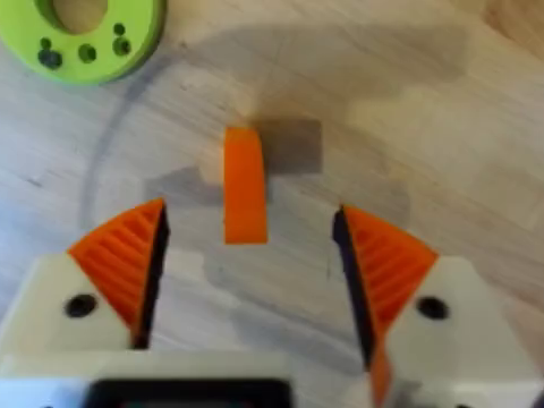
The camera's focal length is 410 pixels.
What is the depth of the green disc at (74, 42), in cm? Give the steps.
Physical size ≈ 8.1 cm
Opposite edges: (3, 42), (158, 42)
Size in the image = 158 - 3 = 155 px
Depth = focal length * physical size / size in the image = 410 * 8.1 / 155 = 21.4 cm
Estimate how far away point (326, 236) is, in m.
0.285
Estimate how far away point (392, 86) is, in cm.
25.6
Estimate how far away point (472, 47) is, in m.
0.251
